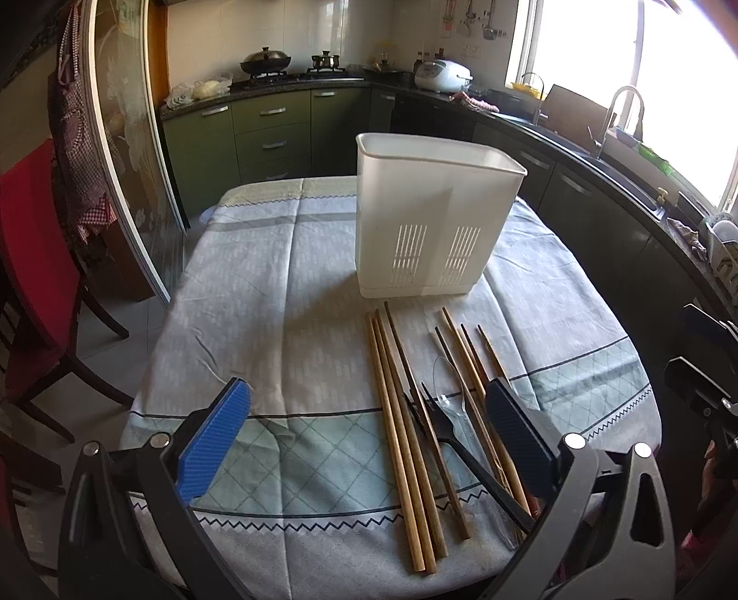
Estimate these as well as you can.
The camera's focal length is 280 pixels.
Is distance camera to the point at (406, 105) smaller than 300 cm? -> Yes.
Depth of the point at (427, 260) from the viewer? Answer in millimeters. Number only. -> 265
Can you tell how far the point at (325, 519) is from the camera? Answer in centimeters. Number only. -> 16.0
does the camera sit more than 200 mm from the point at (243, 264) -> Yes.
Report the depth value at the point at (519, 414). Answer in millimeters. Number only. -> 82
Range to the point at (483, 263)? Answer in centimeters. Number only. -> 27.7
